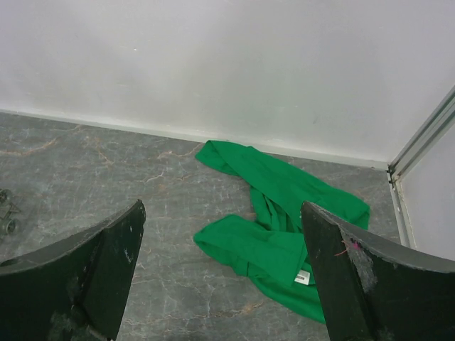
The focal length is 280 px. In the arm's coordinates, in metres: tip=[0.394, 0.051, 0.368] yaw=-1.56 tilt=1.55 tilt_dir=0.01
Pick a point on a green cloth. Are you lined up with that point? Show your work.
Green cloth: pixel (264, 249)
Spot straight below the gripper: (219, 329)
Offset right in the picture ≈ 0.072 m
Offset up in the picture ≈ 0.108 m
Picture right, in the arm's axes = (cos(yaw), sin(yaw)) = (cos(-1.56), sin(-1.56)) = (0.011, -1.000)
Picture up, in the arm's axes = (-sin(yaw), cos(yaw)) = (1.000, 0.011)
Move = offset right × picture right + offset up × picture up = 0.072 × (0.011, -1.000) + 0.108 × (1.000, 0.011) = (0.109, -0.071) m
Target = tip + move = (0.394, 0.051) + (0.109, -0.071) = (0.503, -0.020) m
Distance to move = √(0.109² + (-0.071)²) = 0.130 m
Lined up (within 0.02 m)? 0.130 ≥ 0.02, so no
